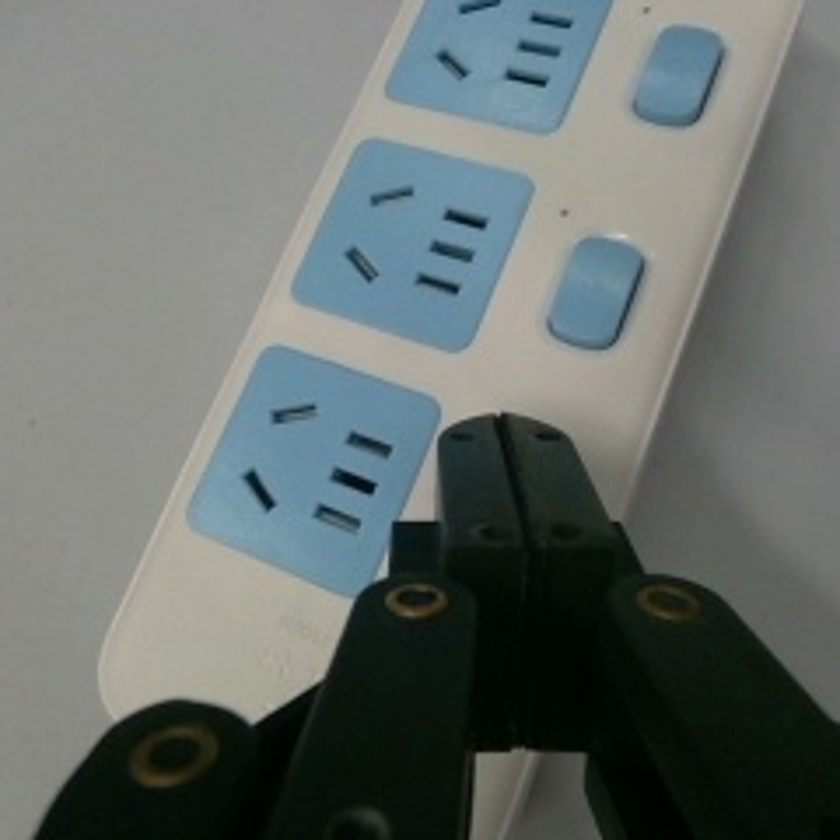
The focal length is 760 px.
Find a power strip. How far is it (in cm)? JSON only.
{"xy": [498, 257], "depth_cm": 12.6}
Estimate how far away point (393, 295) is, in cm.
12.8
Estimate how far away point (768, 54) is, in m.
0.13
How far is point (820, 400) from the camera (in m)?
0.14
